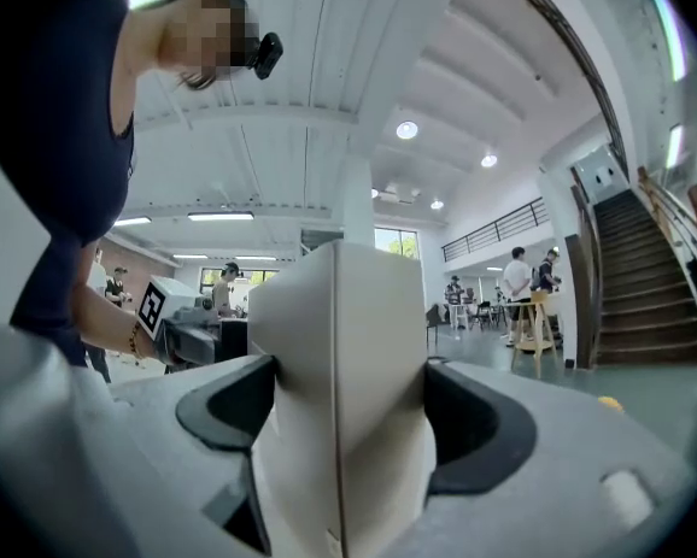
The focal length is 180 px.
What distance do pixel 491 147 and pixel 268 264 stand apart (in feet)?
28.135

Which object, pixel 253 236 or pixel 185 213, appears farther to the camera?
pixel 253 236

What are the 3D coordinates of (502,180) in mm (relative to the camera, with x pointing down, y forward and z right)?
(-3297, 4566, 5237)

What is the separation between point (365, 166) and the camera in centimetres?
172.5

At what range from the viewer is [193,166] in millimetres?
1816

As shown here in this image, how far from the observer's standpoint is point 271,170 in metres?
2.154

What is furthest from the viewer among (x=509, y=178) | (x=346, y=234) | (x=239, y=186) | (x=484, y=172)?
(x=484, y=172)

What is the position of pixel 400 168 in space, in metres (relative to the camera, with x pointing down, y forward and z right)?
(-3.783, 5.466, 1.799)

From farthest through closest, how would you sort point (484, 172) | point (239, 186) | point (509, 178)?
point (484, 172) > point (509, 178) > point (239, 186)

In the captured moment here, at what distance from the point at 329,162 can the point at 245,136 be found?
3.499ft

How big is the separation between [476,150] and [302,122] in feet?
21.770

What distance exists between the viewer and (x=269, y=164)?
6.672 feet

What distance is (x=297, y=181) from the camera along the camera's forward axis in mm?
2435

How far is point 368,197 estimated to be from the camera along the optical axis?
5.477ft

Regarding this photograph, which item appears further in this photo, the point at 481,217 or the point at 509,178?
the point at 481,217

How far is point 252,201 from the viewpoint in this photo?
9.365 ft

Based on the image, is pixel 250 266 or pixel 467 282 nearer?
pixel 250 266

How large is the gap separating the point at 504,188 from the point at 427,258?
12.845 feet

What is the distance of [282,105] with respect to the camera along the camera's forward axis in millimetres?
1248

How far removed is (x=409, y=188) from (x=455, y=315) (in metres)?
4.666

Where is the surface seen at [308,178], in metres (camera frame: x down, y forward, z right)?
(-1.452, 2.397, -0.592)

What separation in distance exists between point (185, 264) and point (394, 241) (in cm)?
766.3

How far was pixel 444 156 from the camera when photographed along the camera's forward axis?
5146mm
